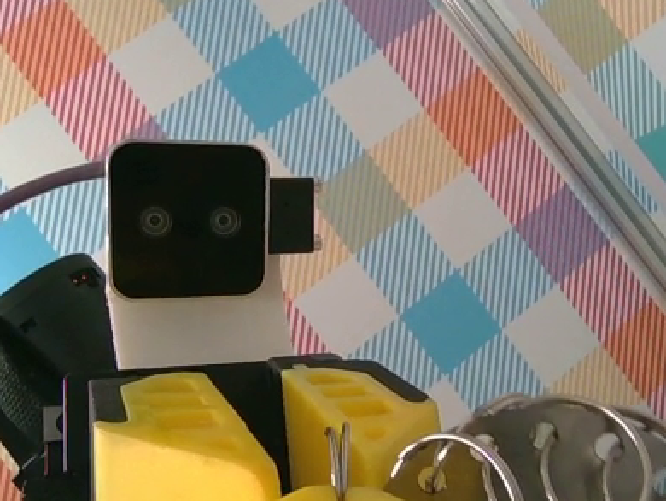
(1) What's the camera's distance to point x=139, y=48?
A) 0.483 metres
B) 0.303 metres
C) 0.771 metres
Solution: C
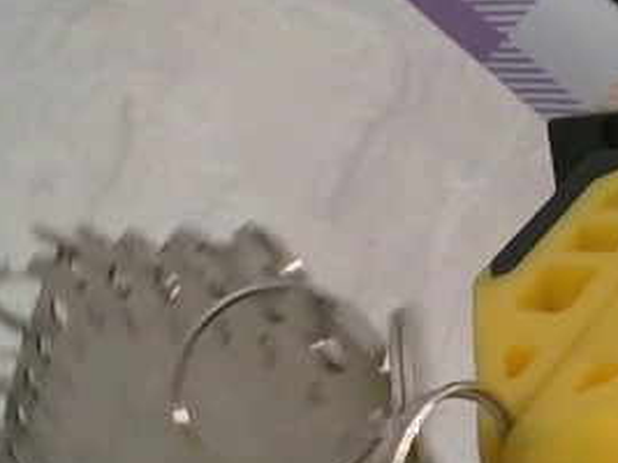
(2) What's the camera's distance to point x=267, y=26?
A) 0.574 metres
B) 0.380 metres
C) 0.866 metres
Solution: A
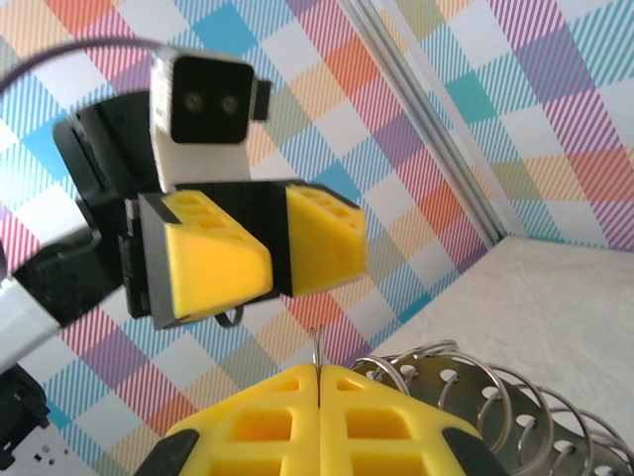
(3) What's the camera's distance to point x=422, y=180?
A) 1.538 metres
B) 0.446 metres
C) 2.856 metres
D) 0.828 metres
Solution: D
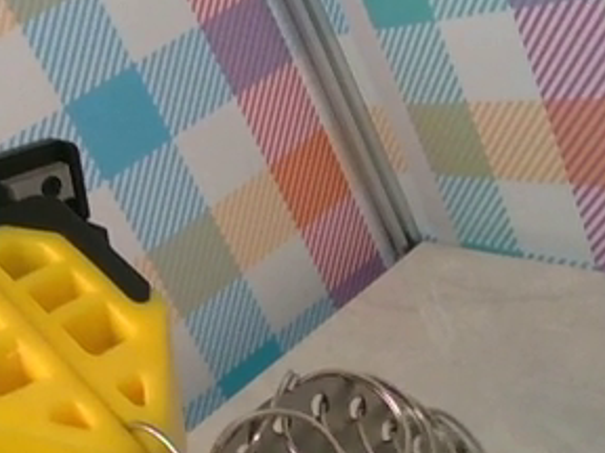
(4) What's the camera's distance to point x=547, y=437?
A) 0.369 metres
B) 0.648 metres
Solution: B
